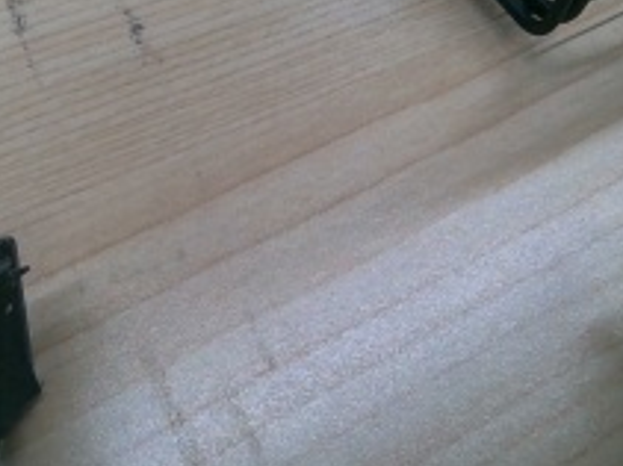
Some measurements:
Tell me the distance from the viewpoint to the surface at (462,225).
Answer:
4.3 inches
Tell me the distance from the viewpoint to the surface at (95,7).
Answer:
5.0 inches
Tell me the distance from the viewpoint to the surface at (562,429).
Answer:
3.8 inches
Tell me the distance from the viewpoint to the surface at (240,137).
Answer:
4.5 inches
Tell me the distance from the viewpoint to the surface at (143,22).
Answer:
5.0 inches
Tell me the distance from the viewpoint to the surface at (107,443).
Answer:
3.6 inches
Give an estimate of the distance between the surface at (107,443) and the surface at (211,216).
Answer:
1.6 inches
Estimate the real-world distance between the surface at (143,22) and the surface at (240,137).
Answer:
1.4 inches
